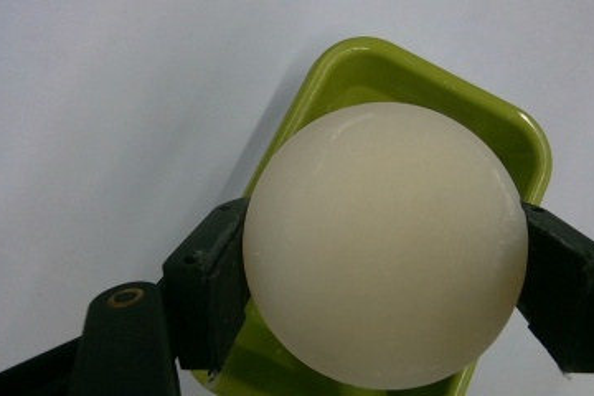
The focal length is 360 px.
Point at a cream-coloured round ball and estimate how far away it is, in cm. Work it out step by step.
Position in the image: (385, 238)
Endpoints: (245, 245), (527, 245)
Apparent span = 527 - 245 = 282 px
True span ~ 6.2 cm
Depth = focal length * true span / apparent span = 360 * 6.2 / 282 = 7.9 cm
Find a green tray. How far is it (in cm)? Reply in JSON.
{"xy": [365, 71], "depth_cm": 13.6}
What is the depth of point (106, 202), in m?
0.144
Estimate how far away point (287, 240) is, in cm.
7.6
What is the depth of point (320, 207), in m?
0.075
